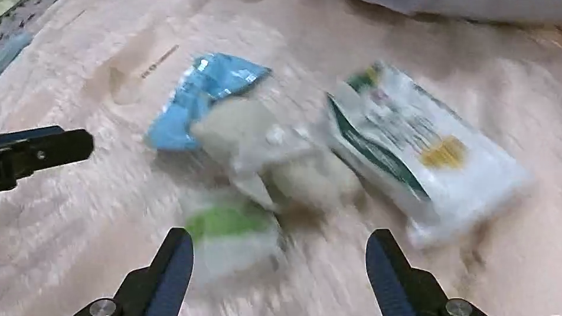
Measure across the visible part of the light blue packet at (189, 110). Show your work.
True size ≈ 10.8 cm
Opposite edges: (154, 148), (240, 57)
Size in pixels = √((240 − 154)² + (148 − 57)²) = 125 px
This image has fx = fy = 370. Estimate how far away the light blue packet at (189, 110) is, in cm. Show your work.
Depth = focal length × true size ÷ size in pixels = 370 × 10.8 ÷ 125 = 32.0 cm
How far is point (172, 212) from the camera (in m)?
0.255
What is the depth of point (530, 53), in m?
0.213
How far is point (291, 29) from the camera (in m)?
0.350
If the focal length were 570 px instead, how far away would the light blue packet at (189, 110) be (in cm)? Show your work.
Depth = focal length × true size ÷ size in pixels = 570 × 10.8 ÷ 125 = 49.2 cm
